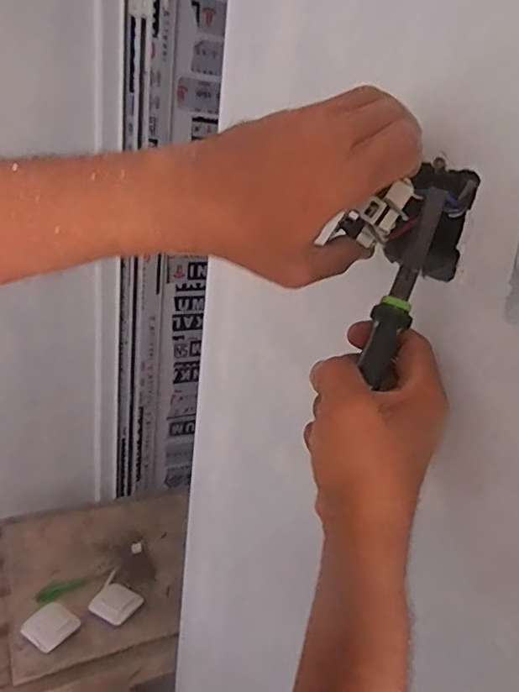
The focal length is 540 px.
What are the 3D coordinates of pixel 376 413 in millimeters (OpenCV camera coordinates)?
(59, 34, 272)

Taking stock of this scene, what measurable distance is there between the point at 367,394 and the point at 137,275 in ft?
3.570

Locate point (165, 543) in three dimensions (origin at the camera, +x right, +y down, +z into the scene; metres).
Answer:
(-0.217, 0.455, 1.246)

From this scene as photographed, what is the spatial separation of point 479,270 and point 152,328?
109.7cm

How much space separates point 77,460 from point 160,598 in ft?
1.762

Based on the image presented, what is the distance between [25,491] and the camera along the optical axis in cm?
147.1

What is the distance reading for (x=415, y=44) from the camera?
32.8 centimetres

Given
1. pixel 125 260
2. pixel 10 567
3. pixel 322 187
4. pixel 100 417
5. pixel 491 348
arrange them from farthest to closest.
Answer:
pixel 100 417 → pixel 125 260 → pixel 10 567 → pixel 491 348 → pixel 322 187

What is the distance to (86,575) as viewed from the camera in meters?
1.122

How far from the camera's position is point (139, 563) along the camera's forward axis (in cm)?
117.6

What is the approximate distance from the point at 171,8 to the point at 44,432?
1061 millimetres

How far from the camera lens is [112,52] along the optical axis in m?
1.099

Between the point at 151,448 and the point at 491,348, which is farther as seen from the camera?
the point at 151,448

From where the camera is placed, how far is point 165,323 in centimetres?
134.2

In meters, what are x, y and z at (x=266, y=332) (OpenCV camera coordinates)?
(0.007, -0.013, 0.552)

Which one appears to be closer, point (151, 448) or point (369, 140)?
point (369, 140)

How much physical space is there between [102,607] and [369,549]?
948 millimetres

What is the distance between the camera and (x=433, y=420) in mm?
285

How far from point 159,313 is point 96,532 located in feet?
1.756

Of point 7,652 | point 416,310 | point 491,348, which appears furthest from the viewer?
point 7,652

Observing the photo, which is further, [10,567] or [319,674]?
[10,567]

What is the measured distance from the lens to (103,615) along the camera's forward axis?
1.027 metres

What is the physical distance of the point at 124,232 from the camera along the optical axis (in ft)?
0.896
